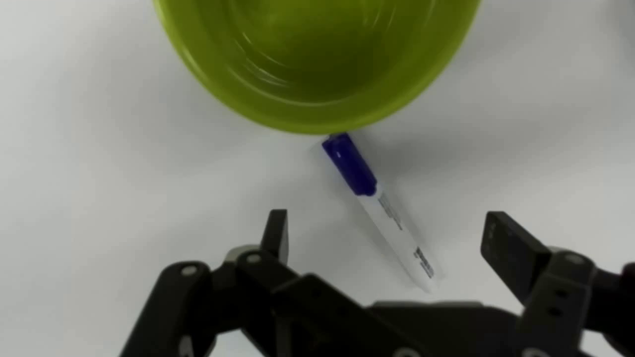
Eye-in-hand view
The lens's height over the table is 19.9 centimeters.
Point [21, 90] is 0.0 centimeters above the table.
